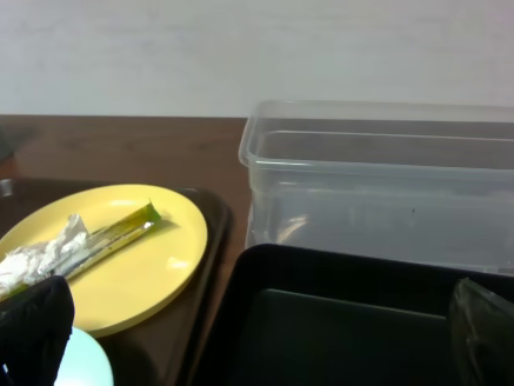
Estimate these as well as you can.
Up or down in image to aim the gripper at the black tray at column 331, row 319:
down
the plate at column 126, row 287 fingertip range:
24.7 cm
left or right from the gripper to the black tray at column 331, row 319:
right
the black tray at column 331, row 319 offset from fingertips along pointing direction:
14.2 cm
